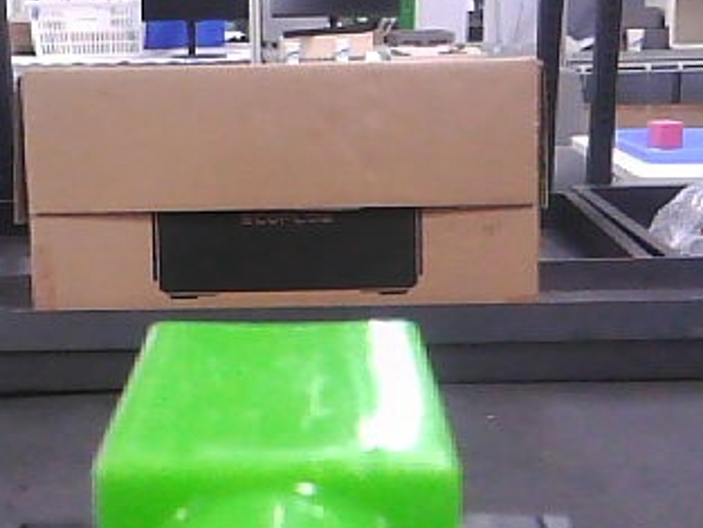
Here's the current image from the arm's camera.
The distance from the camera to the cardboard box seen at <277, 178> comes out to 0.993 metres.
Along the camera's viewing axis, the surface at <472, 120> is 0.999 metres out.
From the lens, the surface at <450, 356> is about 1.021 metres away.
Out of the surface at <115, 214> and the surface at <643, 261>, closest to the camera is the surface at <115, 214>.
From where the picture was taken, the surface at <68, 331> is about 0.975 metres away.
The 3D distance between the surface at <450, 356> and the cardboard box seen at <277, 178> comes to 0.226 metres.
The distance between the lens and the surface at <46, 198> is 0.978 metres.
